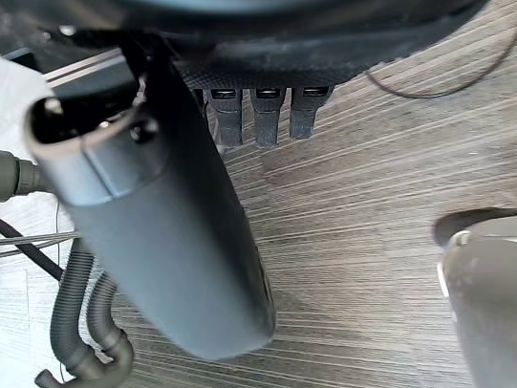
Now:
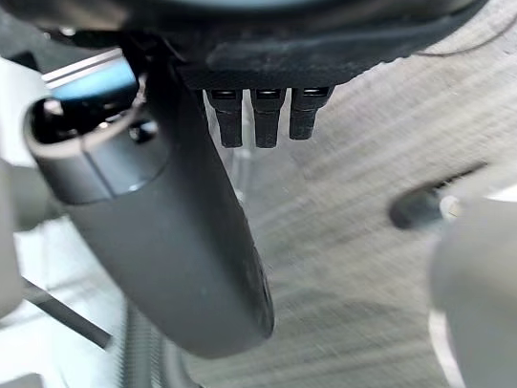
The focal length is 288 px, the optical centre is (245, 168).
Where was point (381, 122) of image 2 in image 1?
[341, 146]
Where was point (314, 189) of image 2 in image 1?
[273, 191]
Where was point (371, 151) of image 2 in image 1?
[326, 170]
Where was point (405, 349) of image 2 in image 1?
[314, 344]
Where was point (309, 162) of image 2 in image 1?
[274, 166]
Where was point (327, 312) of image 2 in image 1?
hidden
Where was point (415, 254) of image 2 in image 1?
[340, 270]
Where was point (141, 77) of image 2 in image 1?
on the gripper
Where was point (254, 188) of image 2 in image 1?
hidden
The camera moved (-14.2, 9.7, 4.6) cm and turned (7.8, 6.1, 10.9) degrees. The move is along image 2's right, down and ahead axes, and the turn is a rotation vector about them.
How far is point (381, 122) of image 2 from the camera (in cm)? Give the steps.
In image 1: (341, 146)
Lens distortion: small
Without the rotation = (341, 146) rotated by (-7.8, -6.1, -10.9) degrees = (306, 171)
Disparity in x = 306 - 381 = -75 px
Pixels from centre = 306 - 245 = 61 px
Depth = (focal length × move right - pixels from centre × move ahead) / disparity = (288 × (-14.2) - 61 × 4.6) / (-75) = (-4089.6 - 280.6) / (-75) = -4370.2 / (-75) = 58.3 cm
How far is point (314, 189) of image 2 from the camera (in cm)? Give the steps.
In image 1: (273, 191)
Lens distortion: small
Without the rotation = (273, 191) rotated by (-7.8, -6.1, -10.9) degrees = (250, 228)
Disparity in x = 250 - 314 = -64 px
Pixels from centre = 250 - 245 = 5 px
Depth = (focal length × move right - pixels from centre × move ahead) / disparity = (288 × (-14.2) - 5 × 4.6) / (-64) = (-4089.6 - 23) / (-64) = -4112.6 / (-64) = 64.3 cm
